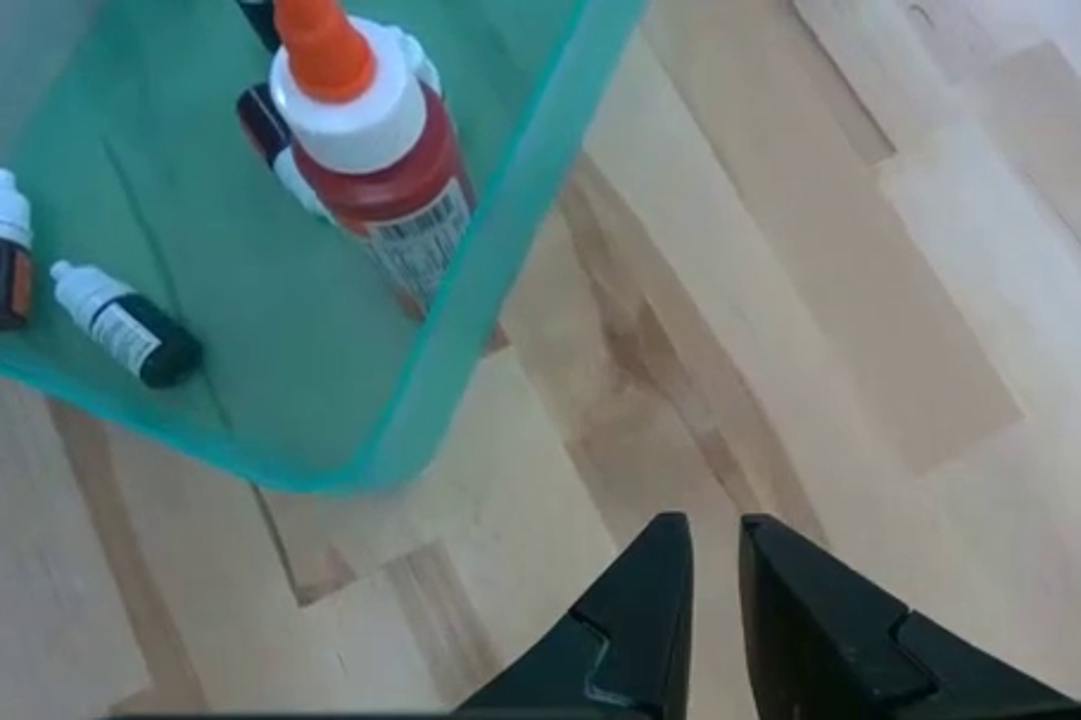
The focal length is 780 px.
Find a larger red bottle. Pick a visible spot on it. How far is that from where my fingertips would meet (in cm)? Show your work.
Where the fingertips would meet: pixel (730, 559), depth ≈ 10.9 cm
Larger red bottle: pixel (376, 139), depth ≈ 15.2 cm
Forward = object depth - fingertip depth = 15.2 - 10.9 = 4.3 cm
Right of the fingertips ≈ -6.5 cm
Down from the fingertips ≈ -7.5 cm
Total distance = sqrt(forward^2 + right^2 + down^2) = sqrt(4.3^2 + (-6.5)^2 + (-7.5)^2) = 10.8 cm
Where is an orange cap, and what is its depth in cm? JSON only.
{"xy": [333, 60], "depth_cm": 14.3}
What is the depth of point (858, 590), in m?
0.083
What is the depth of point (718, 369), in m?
0.242
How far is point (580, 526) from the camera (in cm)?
23.0
